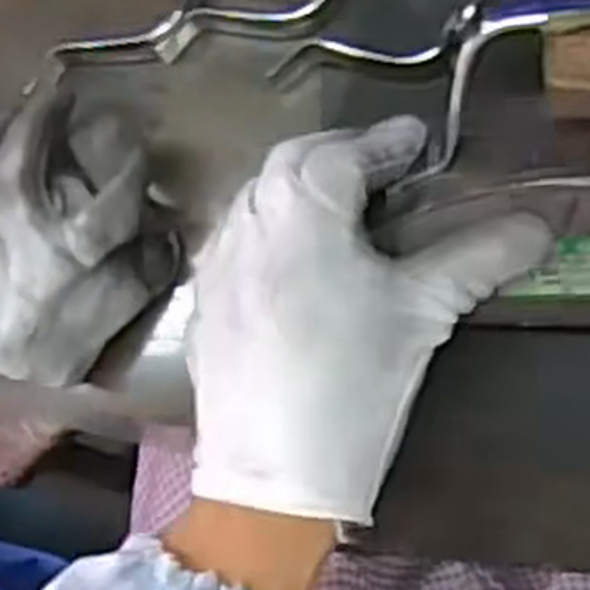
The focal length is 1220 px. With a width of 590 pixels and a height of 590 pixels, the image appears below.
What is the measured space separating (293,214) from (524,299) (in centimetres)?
8.1

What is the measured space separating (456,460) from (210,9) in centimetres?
19.2

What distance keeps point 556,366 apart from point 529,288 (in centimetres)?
3.5

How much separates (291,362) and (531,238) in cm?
8.1

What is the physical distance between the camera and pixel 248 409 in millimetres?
368

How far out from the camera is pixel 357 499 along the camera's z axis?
14.21 inches

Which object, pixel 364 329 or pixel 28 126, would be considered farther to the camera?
pixel 28 126

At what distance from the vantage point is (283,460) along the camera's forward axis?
35.5 cm

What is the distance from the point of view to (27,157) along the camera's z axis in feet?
1.364

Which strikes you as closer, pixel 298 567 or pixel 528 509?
pixel 298 567

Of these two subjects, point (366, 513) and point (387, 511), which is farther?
point (387, 511)

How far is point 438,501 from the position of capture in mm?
437

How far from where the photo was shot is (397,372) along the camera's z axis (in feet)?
1.209

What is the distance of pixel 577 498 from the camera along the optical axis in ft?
1.400

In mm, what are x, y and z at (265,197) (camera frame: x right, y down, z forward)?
(-9, -30, 383)

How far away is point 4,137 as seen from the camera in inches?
17.07

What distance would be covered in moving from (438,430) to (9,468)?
0.554 m

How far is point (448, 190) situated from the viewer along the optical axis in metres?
0.388

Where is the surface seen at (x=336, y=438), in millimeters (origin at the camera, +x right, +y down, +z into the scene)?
(12, 42, 356)

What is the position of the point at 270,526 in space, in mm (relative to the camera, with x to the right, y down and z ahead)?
(-7, 70, 367)
